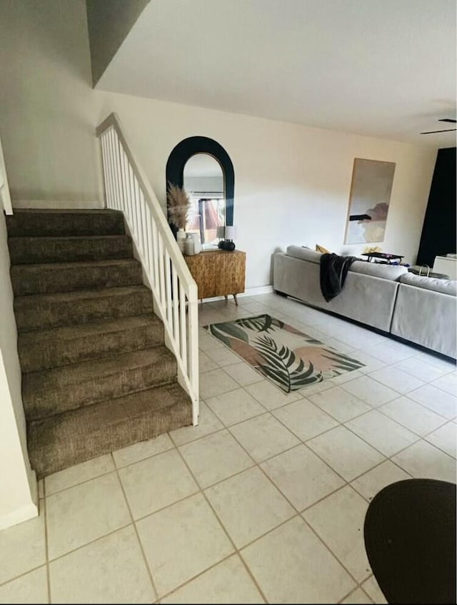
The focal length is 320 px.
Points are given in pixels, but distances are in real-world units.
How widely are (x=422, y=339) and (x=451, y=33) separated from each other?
97.1 inches

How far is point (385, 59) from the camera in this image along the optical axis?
7.77ft

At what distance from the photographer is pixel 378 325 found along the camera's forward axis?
11.9 feet

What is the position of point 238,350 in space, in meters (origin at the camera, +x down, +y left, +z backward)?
(0.48, -0.10, -3.16)

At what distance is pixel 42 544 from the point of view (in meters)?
1.35

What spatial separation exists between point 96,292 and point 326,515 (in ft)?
6.78

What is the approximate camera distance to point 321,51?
2273mm

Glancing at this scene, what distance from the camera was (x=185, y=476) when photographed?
171 cm

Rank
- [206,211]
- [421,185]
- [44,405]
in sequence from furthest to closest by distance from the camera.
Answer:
1. [421,185]
2. [206,211]
3. [44,405]

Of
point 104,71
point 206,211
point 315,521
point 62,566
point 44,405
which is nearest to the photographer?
point 62,566

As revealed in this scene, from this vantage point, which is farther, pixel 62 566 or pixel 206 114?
pixel 206 114

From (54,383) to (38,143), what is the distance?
8.72ft

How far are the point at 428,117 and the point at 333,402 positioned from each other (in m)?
3.91

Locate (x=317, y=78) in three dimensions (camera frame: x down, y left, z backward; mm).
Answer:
(-1949, -774, -2787)

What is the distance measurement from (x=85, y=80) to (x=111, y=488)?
3.76 metres

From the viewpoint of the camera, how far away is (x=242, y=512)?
1.51m

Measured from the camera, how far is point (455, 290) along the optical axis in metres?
2.94

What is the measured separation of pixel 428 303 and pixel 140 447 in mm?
2867

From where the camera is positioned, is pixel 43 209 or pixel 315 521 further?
pixel 43 209

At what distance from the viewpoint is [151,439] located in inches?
77.3

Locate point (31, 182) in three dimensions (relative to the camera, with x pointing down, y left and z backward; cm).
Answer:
(-125, 204, -331)

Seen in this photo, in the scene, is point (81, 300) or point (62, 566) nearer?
point (62, 566)

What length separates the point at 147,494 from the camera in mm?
1591
